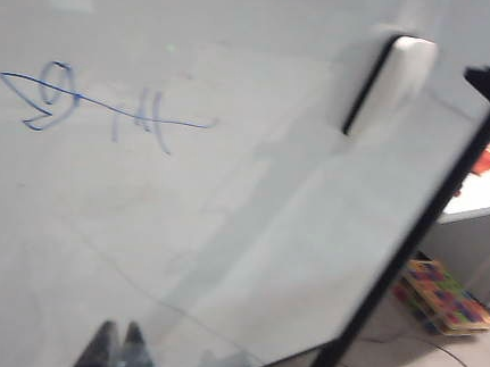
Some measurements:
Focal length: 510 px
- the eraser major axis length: 11.5 cm
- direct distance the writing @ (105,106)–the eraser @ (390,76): 31.9 cm
